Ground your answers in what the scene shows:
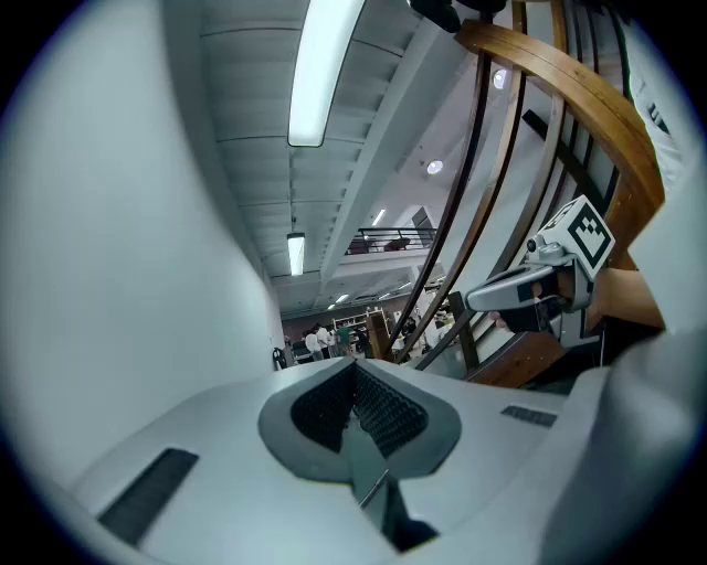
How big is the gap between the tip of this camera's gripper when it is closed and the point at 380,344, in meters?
1.73

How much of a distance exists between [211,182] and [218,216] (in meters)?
0.24

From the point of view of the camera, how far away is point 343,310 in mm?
6137

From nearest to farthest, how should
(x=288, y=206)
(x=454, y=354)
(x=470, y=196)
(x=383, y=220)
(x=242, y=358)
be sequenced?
(x=242, y=358), (x=288, y=206), (x=470, y=196), (x=454, y=354), (x=383, y=220)

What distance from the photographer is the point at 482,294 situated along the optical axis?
151 millimetres

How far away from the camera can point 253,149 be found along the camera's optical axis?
3.117 ft

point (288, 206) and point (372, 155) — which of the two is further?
point (288, 206)

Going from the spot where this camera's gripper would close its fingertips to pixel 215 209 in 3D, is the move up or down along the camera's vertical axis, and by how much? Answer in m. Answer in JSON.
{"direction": "up", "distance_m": 0.527}

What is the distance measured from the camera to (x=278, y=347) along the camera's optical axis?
2.93 m

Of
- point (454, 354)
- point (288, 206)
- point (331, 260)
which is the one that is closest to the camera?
point (288, 206)

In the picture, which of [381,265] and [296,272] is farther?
[381,265]

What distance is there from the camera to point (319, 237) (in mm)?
2515

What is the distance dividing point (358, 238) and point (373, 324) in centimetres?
328.6

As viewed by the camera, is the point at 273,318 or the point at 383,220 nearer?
the point at 273,318

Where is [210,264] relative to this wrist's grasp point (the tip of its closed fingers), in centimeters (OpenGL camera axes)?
(-84.8, 13.8, -69.1)

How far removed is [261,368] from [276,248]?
1752 mm

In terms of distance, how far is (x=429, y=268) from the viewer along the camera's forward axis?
1.00 m

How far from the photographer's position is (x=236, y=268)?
130.5cm

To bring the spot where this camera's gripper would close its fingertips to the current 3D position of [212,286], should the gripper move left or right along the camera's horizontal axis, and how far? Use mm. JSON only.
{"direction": "left", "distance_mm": 829}

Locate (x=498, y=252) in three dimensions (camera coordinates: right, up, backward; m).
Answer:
(1.812, 0.331, -1.670)

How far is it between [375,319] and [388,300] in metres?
4.45

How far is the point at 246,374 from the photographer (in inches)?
40.65

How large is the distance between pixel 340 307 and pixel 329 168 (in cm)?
523.6

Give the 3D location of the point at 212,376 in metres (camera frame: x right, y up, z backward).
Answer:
(-0.671, -0.471, -0.583)

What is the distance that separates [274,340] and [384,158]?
9.898 feet

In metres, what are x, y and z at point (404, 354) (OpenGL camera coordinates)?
(0.451, -0.667, -1.344)

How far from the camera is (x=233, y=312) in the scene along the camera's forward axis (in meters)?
1.07
